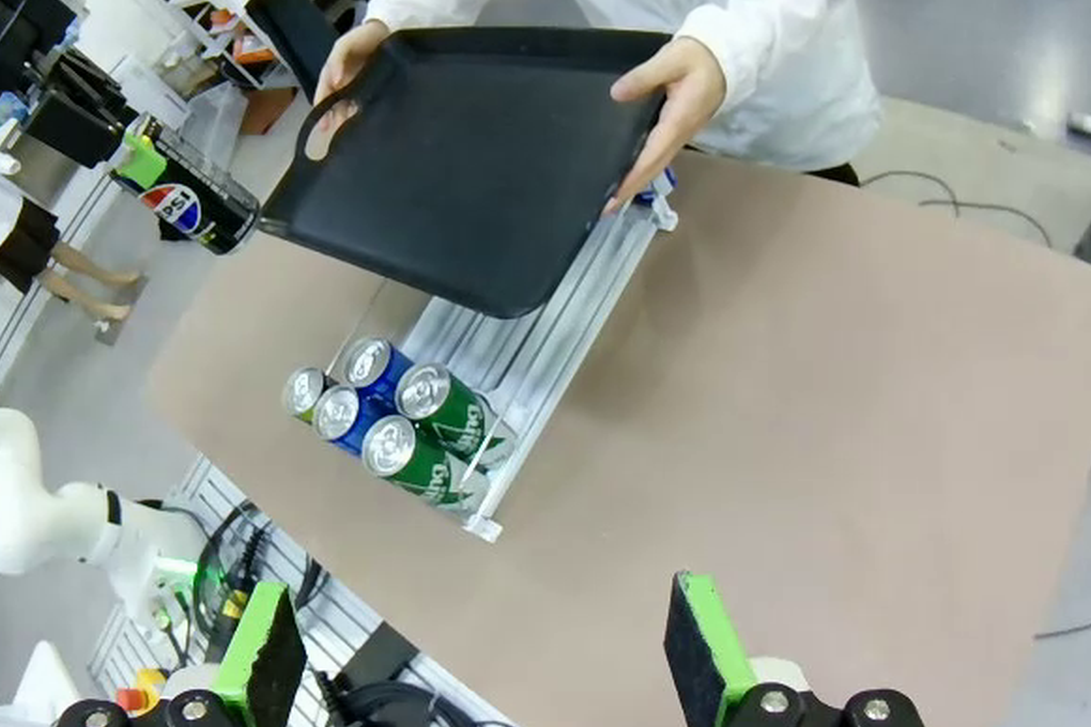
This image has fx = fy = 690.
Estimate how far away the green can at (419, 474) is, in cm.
58.8
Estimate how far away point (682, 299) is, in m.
0.65
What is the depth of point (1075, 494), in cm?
40.0
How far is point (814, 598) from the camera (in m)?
0.48
